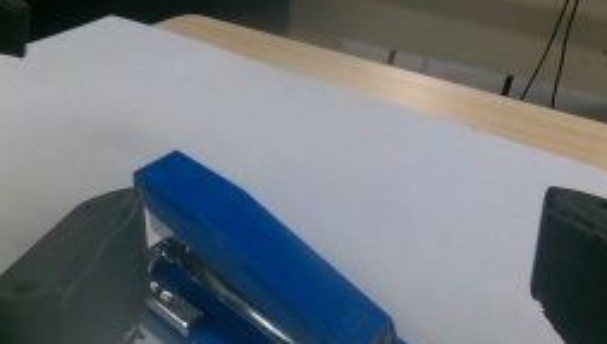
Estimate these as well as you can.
**Which of these two is further from the camera: the surface at (603, 51), the surface at (99, 3)?**
The surface at (603, 51)

**What's the depth of the surface at (407, 223) in this frame?**
0.260 m

**Depth of the surface at (517, 5) from the viewer?**
1.305 m

**Work out how far the surface at (259, 132) is from the camera's viewpoint.**
0.337 m

**Would you say the surface at (233, 213) is behind the surface at (259, 20), depth-wise, from the camera's view? Answer yes or no.**
No

